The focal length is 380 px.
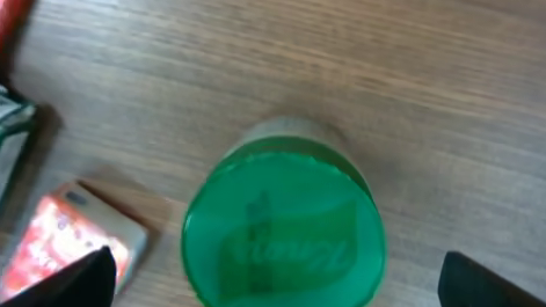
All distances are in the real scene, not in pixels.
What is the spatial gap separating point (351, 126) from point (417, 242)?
0.073 metres

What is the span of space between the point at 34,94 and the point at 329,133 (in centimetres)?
16.2

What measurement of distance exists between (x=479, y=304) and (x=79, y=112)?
20.2 cm

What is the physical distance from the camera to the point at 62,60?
0.652ft

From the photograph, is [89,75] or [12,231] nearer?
[89,75]

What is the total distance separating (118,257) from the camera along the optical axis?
7.53 inches

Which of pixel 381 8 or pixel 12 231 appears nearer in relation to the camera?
pixel 381 8

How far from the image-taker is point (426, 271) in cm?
20.7

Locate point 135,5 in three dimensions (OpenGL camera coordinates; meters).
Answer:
(-0.071, 0.076, -0.189)

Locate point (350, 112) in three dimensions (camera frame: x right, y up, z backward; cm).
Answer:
(4.0, 2.1, -19.1)

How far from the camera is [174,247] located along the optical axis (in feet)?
0.714

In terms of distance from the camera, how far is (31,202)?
220 millimetres

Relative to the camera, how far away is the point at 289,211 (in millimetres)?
111

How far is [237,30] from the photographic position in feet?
0.614

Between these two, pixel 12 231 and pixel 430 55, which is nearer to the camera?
pixel 430 55

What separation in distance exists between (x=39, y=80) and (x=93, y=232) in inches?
3.47

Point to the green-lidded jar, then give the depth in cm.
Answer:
[283, 242], 11.4 cm

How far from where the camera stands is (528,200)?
0.193 metres
